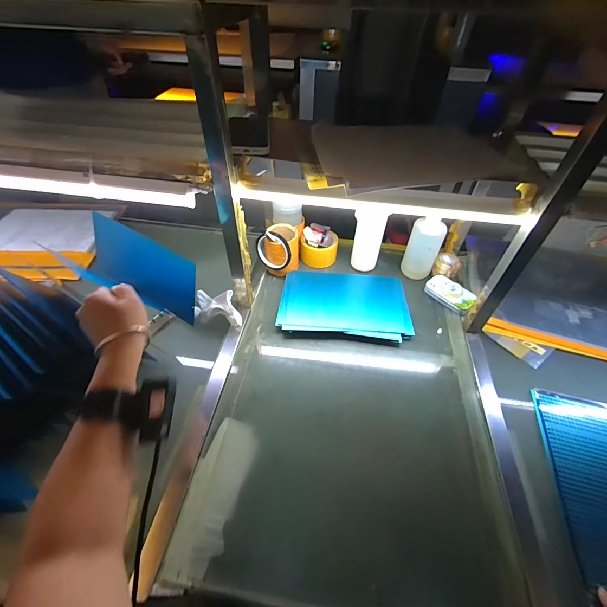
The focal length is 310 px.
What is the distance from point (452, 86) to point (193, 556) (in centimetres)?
151.4

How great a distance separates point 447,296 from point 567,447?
1.119 feet

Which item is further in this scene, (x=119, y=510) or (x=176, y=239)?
(x=176, y=239)

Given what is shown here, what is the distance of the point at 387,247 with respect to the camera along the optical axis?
0.86 m

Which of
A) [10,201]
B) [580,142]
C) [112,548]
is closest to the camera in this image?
[112,548]

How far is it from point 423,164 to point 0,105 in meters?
0.92

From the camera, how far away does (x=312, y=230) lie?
2.634ft

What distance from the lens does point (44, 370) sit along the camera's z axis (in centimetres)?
42.4

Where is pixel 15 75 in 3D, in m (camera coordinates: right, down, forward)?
(-1.125, -0.890, 1.212)

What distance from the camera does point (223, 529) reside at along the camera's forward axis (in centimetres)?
42.9

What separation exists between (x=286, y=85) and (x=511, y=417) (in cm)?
149.6

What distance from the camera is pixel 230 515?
44.3 cm

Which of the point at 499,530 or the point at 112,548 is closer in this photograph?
the point at 112,548

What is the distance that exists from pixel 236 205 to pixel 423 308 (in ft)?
1.60

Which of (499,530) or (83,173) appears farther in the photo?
(83,173)

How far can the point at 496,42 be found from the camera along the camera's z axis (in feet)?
4.29

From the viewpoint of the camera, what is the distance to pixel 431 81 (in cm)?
156.6

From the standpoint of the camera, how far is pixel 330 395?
1.886 ft

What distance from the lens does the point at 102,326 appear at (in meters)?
0.39

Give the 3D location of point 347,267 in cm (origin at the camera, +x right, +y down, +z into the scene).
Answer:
(11.5, -9.5, 81.5)

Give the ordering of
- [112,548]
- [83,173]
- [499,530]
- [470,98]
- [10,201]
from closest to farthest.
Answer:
[112,548], [499,530], [83,173], [10,201], [470,98]

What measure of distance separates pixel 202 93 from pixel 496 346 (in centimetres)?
70.7

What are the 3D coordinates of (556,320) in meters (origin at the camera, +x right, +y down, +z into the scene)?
(0.585, 0.038, 0.719)
